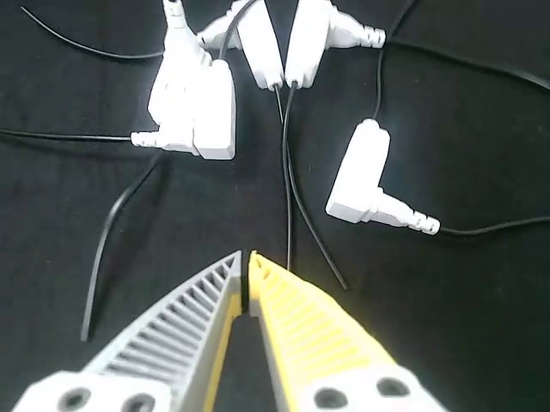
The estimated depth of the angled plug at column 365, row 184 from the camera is 206 millimeters.
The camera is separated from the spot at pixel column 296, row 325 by 98 millimeters.
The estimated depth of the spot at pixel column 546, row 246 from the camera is 216 millimeters.
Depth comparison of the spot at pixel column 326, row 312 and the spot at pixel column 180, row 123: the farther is the spot at pixel column 180, row 123.
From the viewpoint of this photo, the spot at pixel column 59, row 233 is 234 millimeters away.
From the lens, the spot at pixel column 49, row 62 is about 277 millimeters away.
